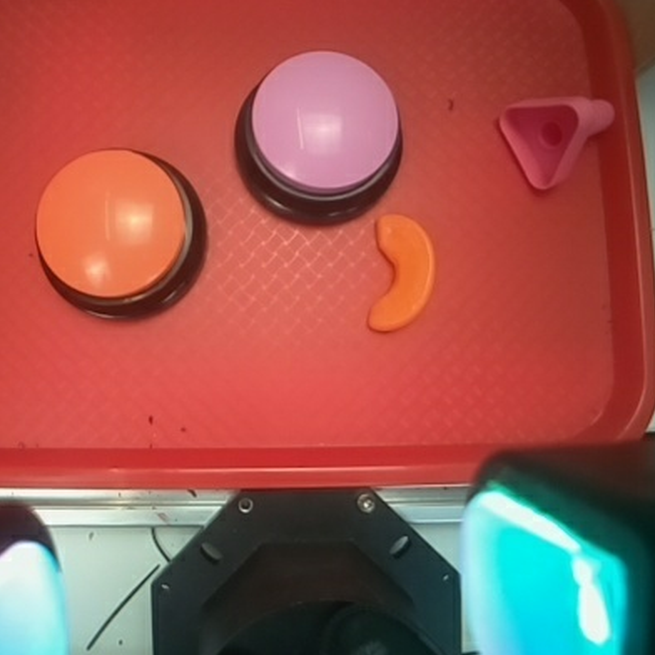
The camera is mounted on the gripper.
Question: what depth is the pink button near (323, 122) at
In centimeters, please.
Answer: That's 26.1 cm.

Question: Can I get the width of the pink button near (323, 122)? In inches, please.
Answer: Looks like 2.9 in.

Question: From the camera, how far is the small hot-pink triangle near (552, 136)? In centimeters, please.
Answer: About 28.6 cm from the camera.

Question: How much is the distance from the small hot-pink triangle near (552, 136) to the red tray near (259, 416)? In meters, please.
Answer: It comes to 0.215 m.

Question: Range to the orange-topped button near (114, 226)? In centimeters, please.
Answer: About 25.5 cm.

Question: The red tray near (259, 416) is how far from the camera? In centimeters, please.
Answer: Depth: 28.8 cm.

